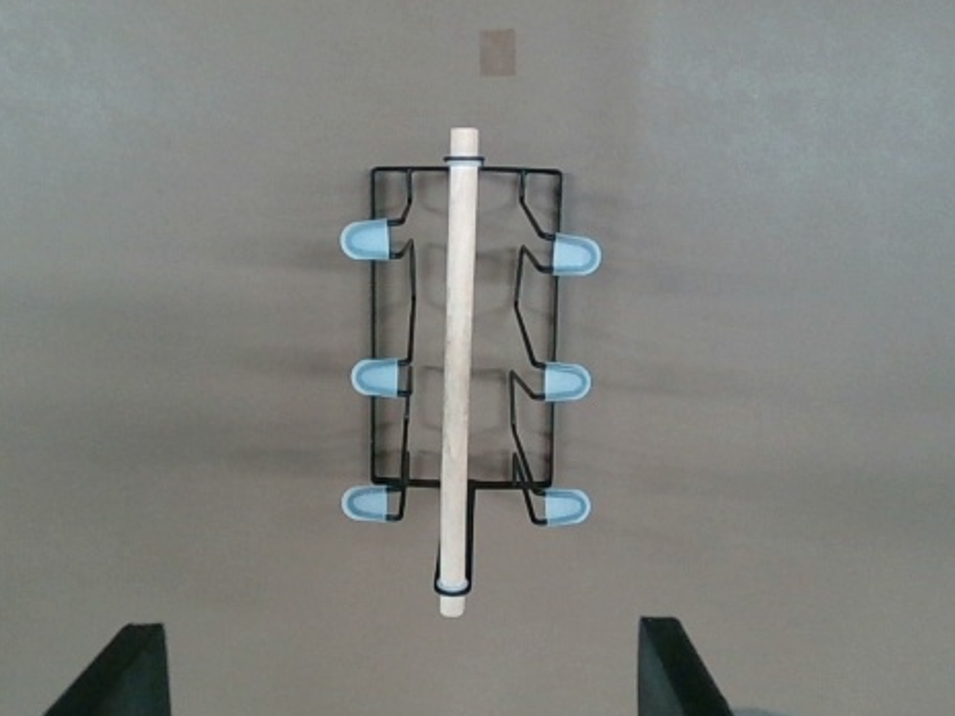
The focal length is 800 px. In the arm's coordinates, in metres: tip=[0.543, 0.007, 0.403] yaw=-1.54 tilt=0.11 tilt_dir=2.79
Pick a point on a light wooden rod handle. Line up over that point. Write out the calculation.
Light wooden rod handle: at (455, 383)
Spot straight below the gripper: (456, 365)
Gap right in the image: about 0.000 m
Gap up in the image: about -0.010 m
Image right, in the arm's axes = (cos(yaw), sin(yaw)) = (cos(-1.54), sin(-1.54)) = (0.031, -1.000)
Image up, in the arm's axes = (-sin(yaw), cos(yaw)) = (1.000, 0.031)
Move = gap right * image right + gap up * image up = 0.000 * (0.031, -1.000) + (-0.010) * (1.000, 0.031) = (-0.010, 0.000) m
New position = tip + move = (0.543, 0.007) + (-0.010, 0.000) = (0.533, 0.007) m
Length of the move = sqrt((-0.010)^2 + 0.000^2) = 0.010 m
Already lined up (within 0.02 m)? 0.010 < 0.02, so yes
